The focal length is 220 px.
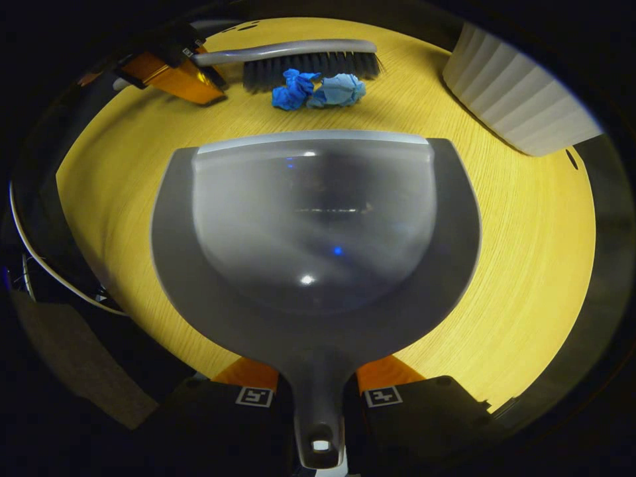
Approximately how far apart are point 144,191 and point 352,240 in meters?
0.193

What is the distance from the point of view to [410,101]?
0.148 meters

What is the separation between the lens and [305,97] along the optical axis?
0.142m

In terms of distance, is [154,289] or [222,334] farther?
[154,289]

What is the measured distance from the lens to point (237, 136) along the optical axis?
5.86 inches

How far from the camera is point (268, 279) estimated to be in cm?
13.2

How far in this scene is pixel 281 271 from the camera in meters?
0.132

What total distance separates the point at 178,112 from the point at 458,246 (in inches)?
11.44

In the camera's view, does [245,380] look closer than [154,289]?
Yes

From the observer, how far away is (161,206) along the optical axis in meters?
0.104

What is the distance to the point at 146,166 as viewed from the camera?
0.149m

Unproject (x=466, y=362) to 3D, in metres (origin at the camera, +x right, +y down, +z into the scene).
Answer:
(0.134, 0.124, 0.123)

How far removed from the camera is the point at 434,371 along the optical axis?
12.5 centimetres

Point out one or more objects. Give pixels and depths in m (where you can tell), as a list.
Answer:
- paper (342,89): 0.124 m
- bin (519,99)
- dustpan (314,224): 0.132 m
- white cable (42,264)

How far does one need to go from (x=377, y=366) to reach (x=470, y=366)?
0.431ft

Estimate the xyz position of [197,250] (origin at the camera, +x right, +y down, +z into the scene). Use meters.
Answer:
(-0.081, 0.008, 0.126)

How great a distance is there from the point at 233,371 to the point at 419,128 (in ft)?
0.762
